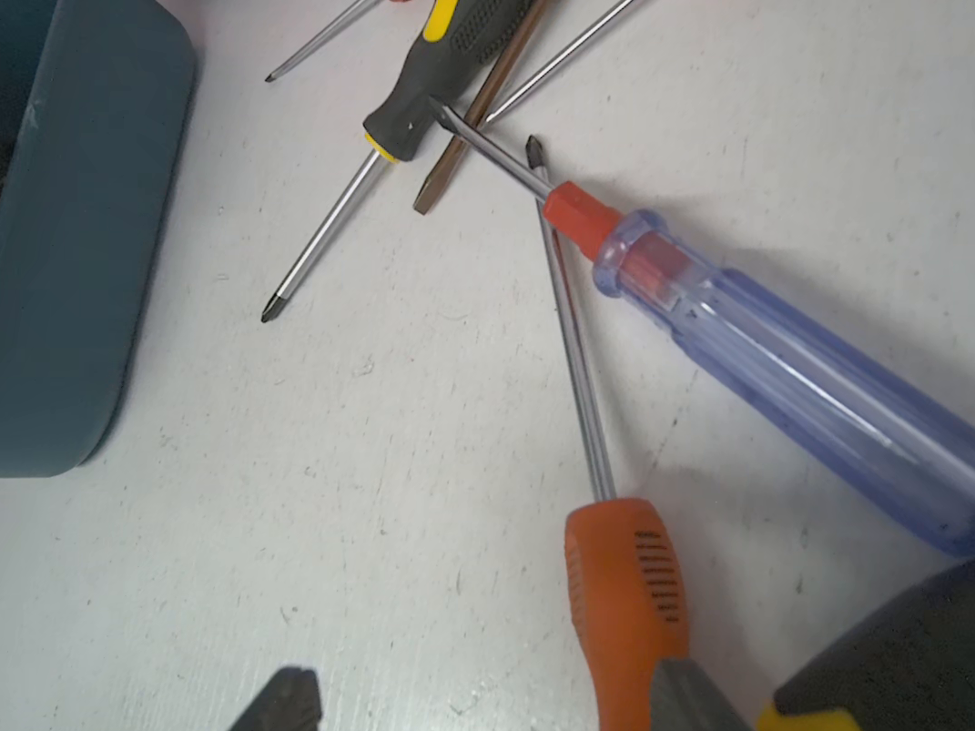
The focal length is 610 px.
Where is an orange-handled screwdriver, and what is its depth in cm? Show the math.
Position in the image: (621, 563)
Edge pixels: (564, 538), (664, 528)
Size in the image = √((664 − 564)² + (538 − 528)²) = 100 px
Real size ≈ 1.9 cm
Depth = focal length × real size ÷ size in the image = 610 × 1.9 ÷ 100 = 11.6 cm
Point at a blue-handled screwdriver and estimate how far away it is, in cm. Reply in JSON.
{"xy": [876, 431], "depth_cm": 9.9}
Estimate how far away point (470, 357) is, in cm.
16.6
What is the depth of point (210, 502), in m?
0.216
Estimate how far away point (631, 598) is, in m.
0.109
